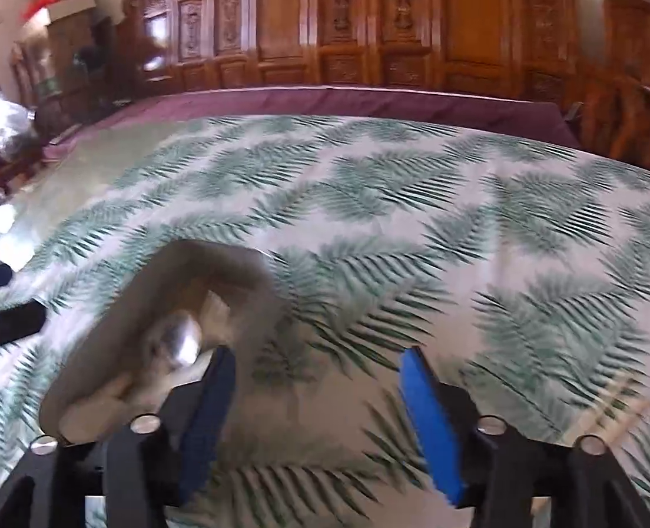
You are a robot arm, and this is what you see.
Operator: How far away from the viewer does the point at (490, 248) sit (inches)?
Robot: 13.4 in.
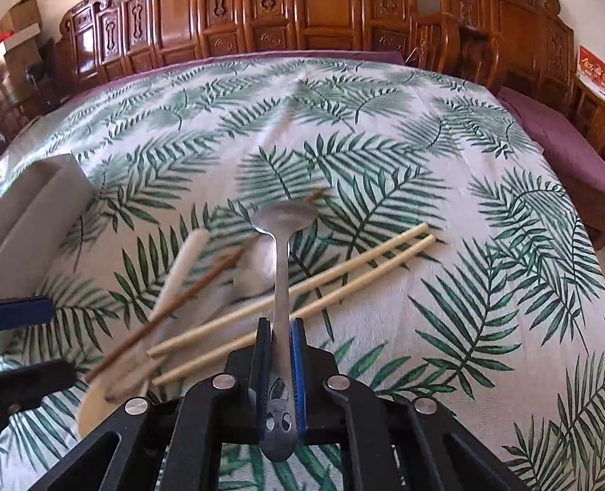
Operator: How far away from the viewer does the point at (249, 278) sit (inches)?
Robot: 6.6 in.
